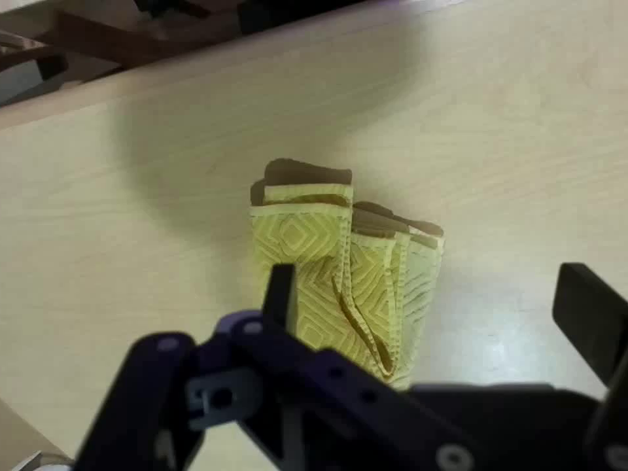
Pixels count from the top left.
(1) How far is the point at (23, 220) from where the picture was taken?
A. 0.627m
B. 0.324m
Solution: A.
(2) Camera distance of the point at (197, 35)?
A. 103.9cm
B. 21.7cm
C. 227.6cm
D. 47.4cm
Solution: A.
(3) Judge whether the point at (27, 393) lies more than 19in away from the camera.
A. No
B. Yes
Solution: B.
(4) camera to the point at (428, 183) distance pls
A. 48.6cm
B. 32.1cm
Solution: A.
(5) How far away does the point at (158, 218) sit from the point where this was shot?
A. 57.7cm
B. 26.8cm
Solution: A.
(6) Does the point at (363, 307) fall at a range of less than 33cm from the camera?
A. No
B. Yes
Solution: A.
